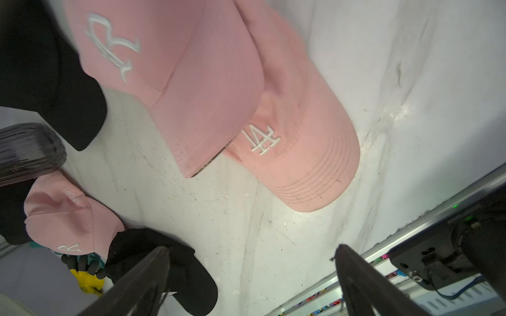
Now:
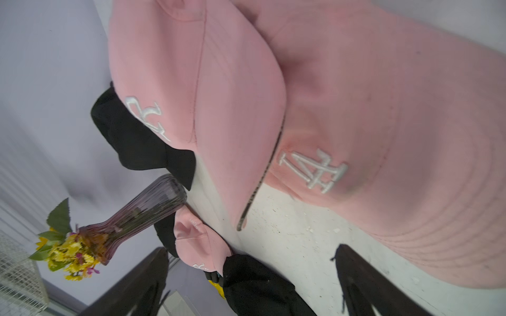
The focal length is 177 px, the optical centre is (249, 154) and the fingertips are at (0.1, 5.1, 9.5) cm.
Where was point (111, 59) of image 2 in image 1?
out of view
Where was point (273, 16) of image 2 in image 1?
[262, 32]
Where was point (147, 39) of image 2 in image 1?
out of view
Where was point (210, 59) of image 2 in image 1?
[208, 31]
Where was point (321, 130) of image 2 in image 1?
[274, 114]
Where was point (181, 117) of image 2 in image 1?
[161, 64]
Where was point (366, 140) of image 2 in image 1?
[292, 128]
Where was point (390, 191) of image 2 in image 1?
[294, 159]
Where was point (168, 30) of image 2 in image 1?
out of view
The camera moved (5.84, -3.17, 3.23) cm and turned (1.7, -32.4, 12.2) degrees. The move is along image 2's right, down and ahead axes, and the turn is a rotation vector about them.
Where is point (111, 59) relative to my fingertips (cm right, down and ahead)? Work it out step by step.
Match in image 1: out of view, so can't triangulate
Depth ≈ 14.7 cm
Right of the camera ≈ -11.5 cm
Down from the camera ≈ -7.4 cm
Offset = (right, down, depth) − fingertips = (-11.5, -7.4, 14.7) − (0.1, 5.1, 9.5) = (-11.6, -12.5, 5.2) cm
If I closed now, would that point be between the fingertips? no
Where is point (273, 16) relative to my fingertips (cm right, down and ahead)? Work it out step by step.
Match in image 1: (262, 32)
Lens distortion: small
Corrected for the turn = (262, 32) rotated by (-1.7, 32.4, -12.2) degrees = (344, 7)
Shift in x = 344 − 273 = 71 px
Pixels from centre = 344 − 249 = 95 px
Depth = (focal length × move right − pixels from centre × move ahead) / shift = (177 × 5.84 − 95 × 3.23) / 71 = (1033.68 − 306.85) / 71 = 726.83 / 71 = 10.2 cm
Right of the camera ≈ 1.3 cm
Down from the camera ≈ -7.4 cm
Offset = (right, down, depth) − fingertips = (1.3, -7.4, 10.2) − (0.1, 5.1, 9.5) = (1.2, -12.5, 0.7) cm
If I closed now, would that point be between the fingertips? no
